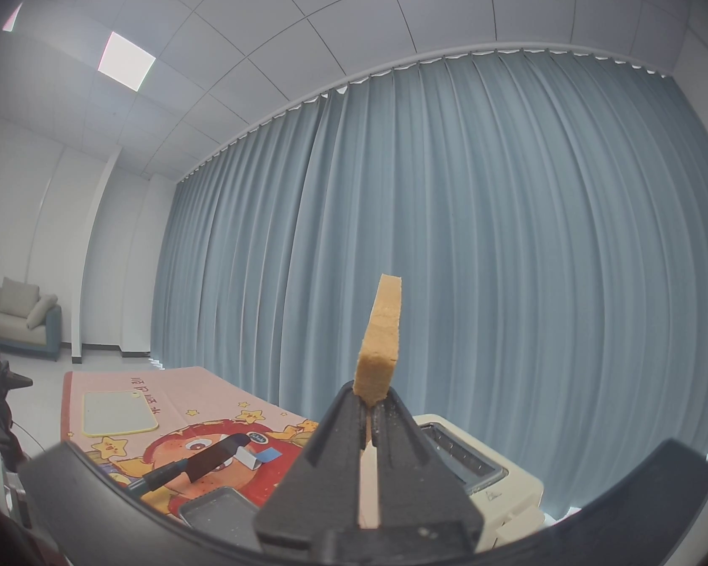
Seen from the camera, the spot at pixel (321,254) lies at a depth of 120.9 centimeters.
Along the camera's viewing axis, the spot at pixel (471,220) is 88.1 centimeters out.
From the viewpoint of this photo, the spot at pixel (567,333) is 64.1 centimeters away.
